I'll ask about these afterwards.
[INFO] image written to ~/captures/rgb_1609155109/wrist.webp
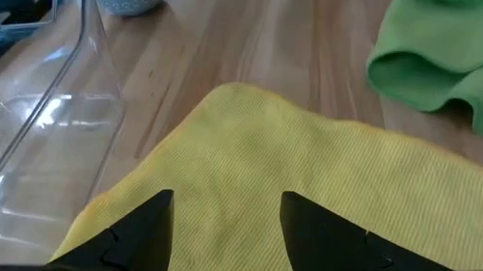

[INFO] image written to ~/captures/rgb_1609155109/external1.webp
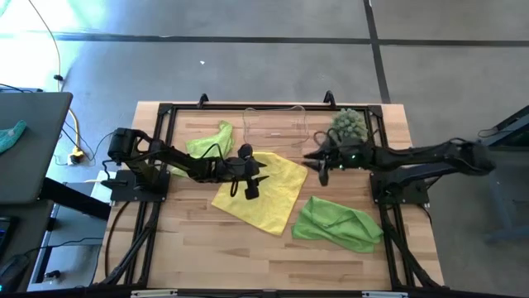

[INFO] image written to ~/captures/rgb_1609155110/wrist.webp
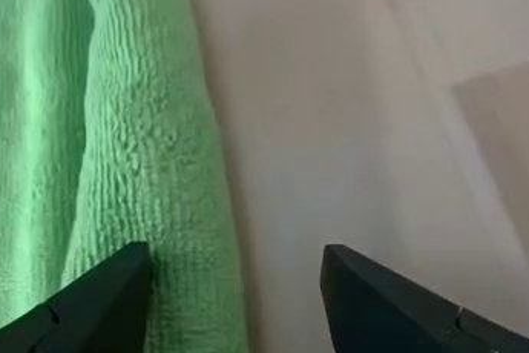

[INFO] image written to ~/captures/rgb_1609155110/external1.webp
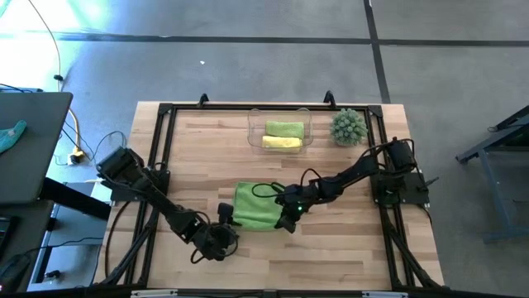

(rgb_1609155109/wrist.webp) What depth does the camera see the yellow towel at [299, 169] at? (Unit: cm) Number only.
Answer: 20.2
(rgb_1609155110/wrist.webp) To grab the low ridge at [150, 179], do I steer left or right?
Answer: left
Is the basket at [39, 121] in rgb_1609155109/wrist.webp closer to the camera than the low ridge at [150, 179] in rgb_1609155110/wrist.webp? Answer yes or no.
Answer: No
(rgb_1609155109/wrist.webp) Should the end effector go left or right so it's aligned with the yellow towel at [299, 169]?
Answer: right
